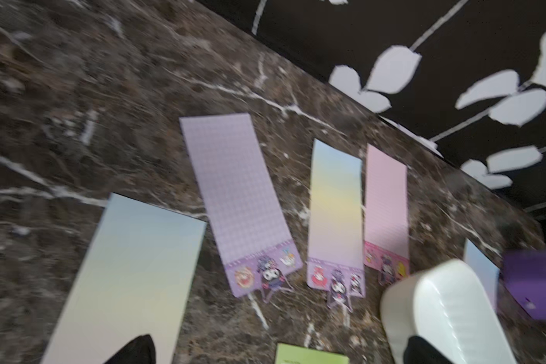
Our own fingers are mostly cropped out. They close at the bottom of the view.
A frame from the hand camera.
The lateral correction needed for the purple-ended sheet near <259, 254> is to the left.
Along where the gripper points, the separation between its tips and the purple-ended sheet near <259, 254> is 18.5 centimetres.
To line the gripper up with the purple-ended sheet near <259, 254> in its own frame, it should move 1.5 centimetres to the left and 10.4 centimetres down.
